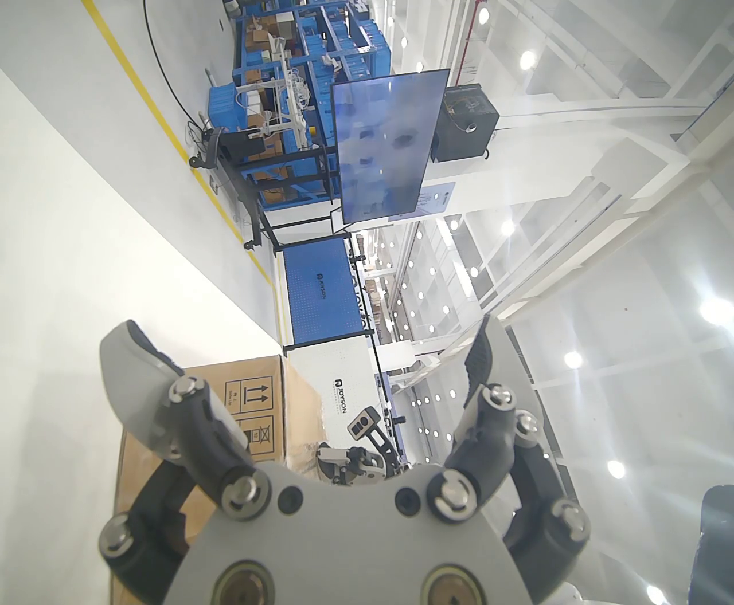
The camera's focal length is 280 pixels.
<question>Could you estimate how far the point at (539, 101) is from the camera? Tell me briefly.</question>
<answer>Approximately 10.4 feet.</answer>
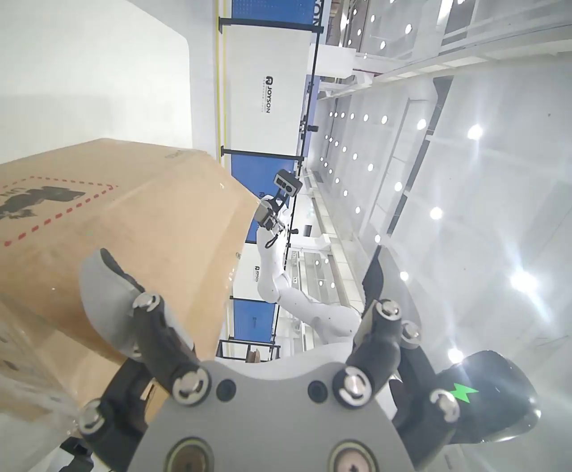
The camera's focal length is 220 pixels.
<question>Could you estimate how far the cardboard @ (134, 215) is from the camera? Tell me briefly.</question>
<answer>Approximately 0.5 feet.</answer>
